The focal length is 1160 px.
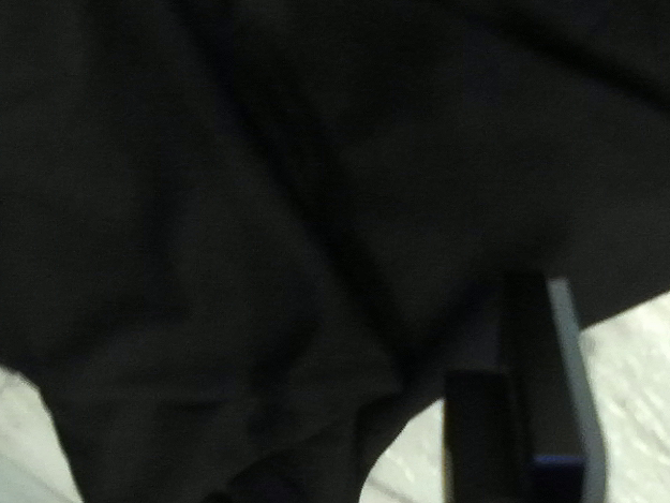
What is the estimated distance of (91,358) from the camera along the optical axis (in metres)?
0.329

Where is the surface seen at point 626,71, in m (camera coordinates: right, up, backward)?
(0.060, 0.037, -0.238)

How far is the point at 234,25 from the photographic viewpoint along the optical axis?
0.268 m

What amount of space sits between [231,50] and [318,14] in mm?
25

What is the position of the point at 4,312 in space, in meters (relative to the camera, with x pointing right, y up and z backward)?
(-0.094, -0.018, -0.339)

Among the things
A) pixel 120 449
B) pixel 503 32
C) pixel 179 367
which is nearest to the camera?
pixel 503 32

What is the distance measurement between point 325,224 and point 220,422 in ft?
0.248

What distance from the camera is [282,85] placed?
0.272m

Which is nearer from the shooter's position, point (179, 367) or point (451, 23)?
point (451, 23)

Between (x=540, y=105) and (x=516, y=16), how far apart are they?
19 millimetres

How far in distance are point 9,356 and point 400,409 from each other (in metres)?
0.120

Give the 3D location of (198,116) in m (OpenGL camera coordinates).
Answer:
(-0.031, 0.031, -0.271)

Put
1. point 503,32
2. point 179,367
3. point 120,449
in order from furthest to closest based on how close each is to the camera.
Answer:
1. point 120,449
2. point 179,367
3. point 503,32

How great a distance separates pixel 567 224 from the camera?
0.827ft

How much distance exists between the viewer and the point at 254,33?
26.8 cm

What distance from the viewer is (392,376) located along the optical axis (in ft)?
0.970

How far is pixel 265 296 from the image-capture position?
11.59 inches

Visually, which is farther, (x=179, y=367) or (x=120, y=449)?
(x=120, y=449)

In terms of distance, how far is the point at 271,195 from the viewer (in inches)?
10.82

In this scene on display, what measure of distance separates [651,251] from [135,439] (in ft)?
0.548

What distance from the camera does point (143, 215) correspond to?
29.9 centimetres
